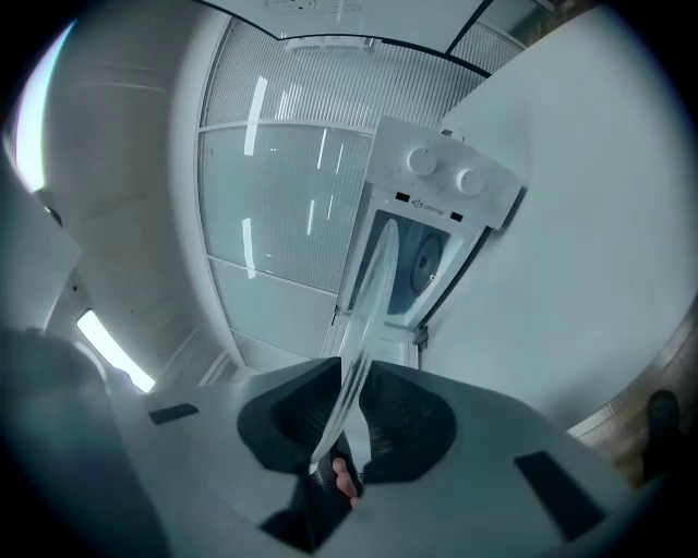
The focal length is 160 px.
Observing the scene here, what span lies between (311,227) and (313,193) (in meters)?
0.231

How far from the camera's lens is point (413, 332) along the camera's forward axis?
424mm

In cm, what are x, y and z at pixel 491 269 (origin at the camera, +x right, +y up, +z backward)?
(24.0, 1.3, -22.6)

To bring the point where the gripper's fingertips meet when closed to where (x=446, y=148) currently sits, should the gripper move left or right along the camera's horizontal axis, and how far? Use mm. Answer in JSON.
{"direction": "right", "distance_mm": 138}

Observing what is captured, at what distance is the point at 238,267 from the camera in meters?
1.424

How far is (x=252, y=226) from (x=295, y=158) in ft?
2.054

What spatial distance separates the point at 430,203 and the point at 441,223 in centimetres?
4.5

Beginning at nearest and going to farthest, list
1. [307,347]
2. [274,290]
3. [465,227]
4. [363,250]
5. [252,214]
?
1. [465,227]
2. [363,250]
3. [252,214]
4. [274,290]
5. [307,347]

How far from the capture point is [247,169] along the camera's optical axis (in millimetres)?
946

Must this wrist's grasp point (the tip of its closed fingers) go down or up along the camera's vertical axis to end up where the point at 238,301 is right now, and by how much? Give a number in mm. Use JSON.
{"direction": "down", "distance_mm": 222}

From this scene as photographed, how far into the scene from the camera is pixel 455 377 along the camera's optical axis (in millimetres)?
234

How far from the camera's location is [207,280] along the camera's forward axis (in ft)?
5.345

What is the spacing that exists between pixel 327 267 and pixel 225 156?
1.202 metres

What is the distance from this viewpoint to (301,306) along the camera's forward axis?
4.972 ft

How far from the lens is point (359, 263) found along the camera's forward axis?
1.187 feet

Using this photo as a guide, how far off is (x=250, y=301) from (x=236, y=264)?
0.450m

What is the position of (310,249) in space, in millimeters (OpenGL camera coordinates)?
(-286, 213, -1195)

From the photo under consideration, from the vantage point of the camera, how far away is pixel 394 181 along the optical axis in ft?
0.734

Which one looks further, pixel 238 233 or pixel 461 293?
pixel 238 233

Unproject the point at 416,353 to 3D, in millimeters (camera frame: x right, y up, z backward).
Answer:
(172, -194, -381)

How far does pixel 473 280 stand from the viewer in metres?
0.268

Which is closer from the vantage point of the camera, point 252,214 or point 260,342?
point 252,214

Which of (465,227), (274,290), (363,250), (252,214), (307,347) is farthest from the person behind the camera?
(307,347)

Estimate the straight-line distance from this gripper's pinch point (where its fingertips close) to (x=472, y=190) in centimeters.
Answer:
27.2

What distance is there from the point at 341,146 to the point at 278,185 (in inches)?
19.31

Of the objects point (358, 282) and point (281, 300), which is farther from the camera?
point (281, 300)

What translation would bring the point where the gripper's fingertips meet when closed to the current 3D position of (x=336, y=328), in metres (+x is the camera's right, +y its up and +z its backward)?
(-0.024, -0.076, -0.296)
